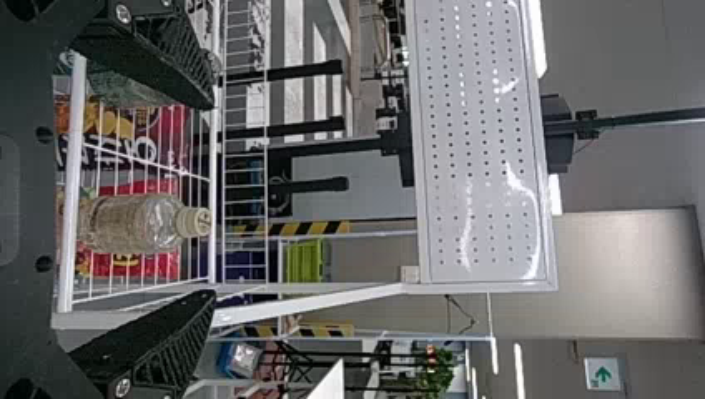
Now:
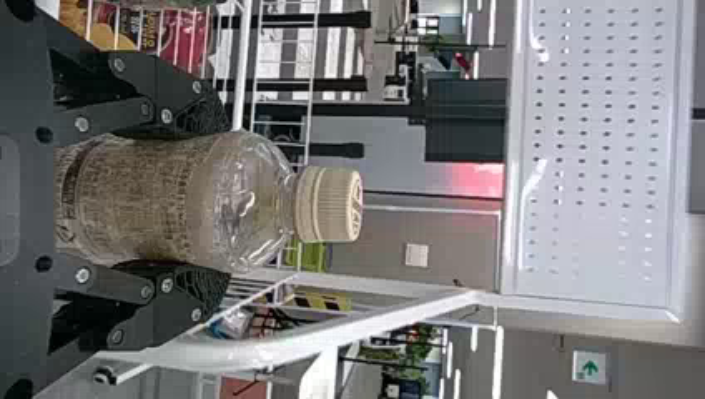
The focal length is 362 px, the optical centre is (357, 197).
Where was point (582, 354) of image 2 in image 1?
[593, 361]
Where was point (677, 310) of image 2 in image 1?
[553, 280]
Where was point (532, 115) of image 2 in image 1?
[429, 144]
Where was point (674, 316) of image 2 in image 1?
[552, 286]
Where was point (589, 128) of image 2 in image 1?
[471, 149]
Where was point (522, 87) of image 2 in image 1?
[419, 124]
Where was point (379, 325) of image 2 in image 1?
[306, 303]
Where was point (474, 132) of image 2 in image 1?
hidden
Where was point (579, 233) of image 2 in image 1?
[474, 229]
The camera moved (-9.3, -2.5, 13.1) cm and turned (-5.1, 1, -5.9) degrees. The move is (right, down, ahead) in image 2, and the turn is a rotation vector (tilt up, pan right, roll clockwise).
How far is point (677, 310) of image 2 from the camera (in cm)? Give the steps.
Same point in image 1: (553, 280)
Lens distortion: small
With the camera's turn undone = (553, 280) rotated by (5.1, -1, 5.9) degrees = (534, 265)
Shift in x = 534 - 677 = -143 px
Pixels from centre = 534 - 357 = 177 px
Depth = (focal length * move right - pixels from centre * move ahead) / shift = (362 * (-9.3) - 177 * 13.1) / (-143) = (-3366.6 - 2318.7) / (-143) = -5685.3 / (-143) = 39.8 cm
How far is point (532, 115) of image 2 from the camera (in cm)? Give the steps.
Same point in image 1: (429, 144)
Lens distortion: small
With the camera's turn undone = (429, 144) rotated by (5.1, -1, 5.9) degrees = (430, 118)
Shift in x = 430 - 532 = -102 px
Pixels from centre = 430 - 357 = 73 px
Depth = (focal length * move right - pixels from centre * move ahead) / shift = (362 * (-9.3) - 73 * 13.1) / (-102) = (-3366.6 - 956.3) / (-102) = -4322.9 / (-102) = 42.4 cm
